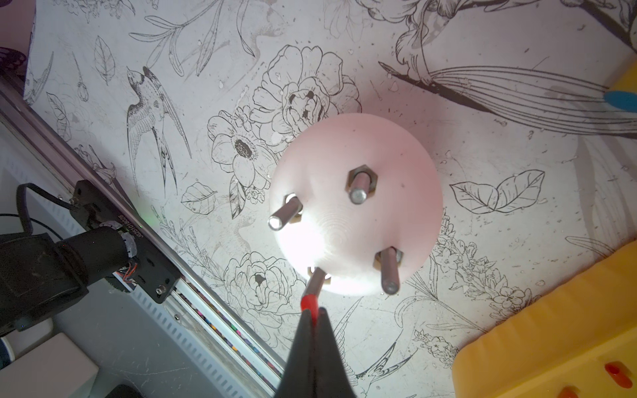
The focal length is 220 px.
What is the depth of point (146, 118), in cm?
27.5
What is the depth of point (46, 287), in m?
0.240
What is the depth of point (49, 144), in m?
0.337
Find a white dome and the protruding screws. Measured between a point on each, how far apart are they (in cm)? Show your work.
White dome: at (355, 207), depth ≈ 11.0 cm
Protruding screws: at (319, 279), depth ≈ 11.8 cm
Difference across the image ≈ 4.0 cm
Depth difference = 11.8 - 11.0 = 0.8 cm
Total distance = sqrt(difference across the image^2 + depth difference^2) = sqrt(4.0^2 + 0.8^2) = 4.1 cm
